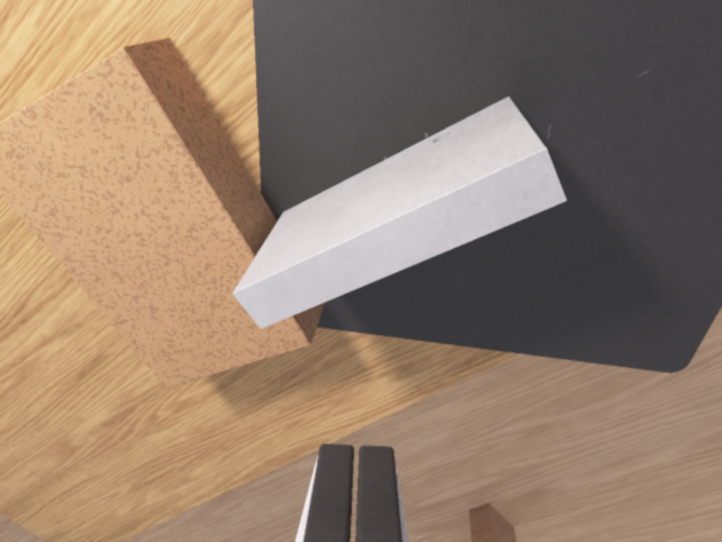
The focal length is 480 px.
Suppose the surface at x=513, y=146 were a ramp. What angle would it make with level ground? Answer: 90°
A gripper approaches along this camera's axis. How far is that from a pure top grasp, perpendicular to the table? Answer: 32°
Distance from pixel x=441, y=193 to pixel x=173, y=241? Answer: 15.4 centimeters
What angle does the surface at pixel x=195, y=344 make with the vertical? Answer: 90°
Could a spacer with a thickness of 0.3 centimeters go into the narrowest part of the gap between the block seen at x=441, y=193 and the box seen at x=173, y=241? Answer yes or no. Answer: Yes
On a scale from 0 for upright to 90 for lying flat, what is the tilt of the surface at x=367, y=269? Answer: 90°
